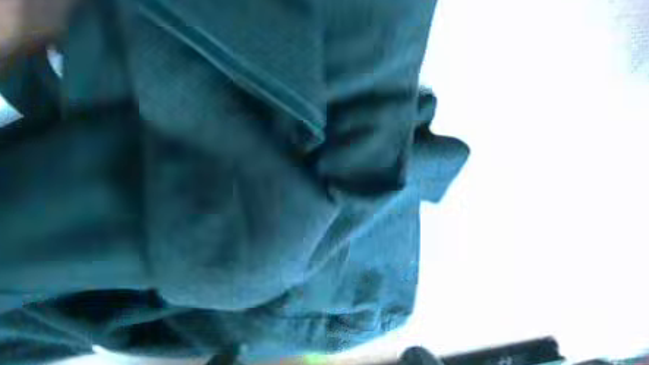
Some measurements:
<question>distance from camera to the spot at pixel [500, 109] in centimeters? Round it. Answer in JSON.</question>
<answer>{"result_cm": 21}</answer>
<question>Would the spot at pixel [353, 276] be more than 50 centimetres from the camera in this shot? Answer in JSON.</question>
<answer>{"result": false}</answer>
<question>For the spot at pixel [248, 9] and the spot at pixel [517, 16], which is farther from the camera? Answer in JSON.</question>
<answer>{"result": "spot at pixel [517, 16]"}</answer>
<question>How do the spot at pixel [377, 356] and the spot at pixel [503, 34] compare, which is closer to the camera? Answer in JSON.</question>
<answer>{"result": "spot at pixel [503, 34]"}</answer>
